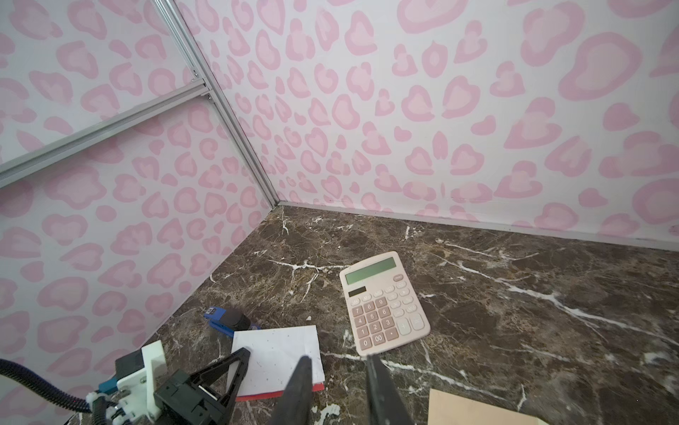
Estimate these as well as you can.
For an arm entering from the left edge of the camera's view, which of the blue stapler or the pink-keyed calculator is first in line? the blue stapler
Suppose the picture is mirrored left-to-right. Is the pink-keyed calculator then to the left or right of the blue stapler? left
